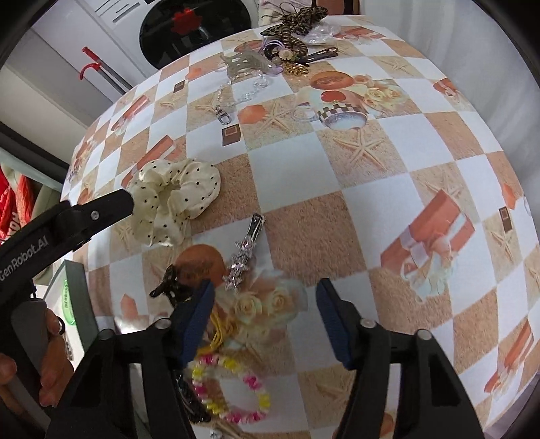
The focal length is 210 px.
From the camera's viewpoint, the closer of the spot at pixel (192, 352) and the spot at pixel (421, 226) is the spot at pixel (192, 352).
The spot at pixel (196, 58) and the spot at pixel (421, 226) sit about 422 mm from each other.
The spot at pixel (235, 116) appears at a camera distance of 203 mm.
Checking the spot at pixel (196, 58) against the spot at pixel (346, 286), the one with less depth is the spot at pixel (346, 286).
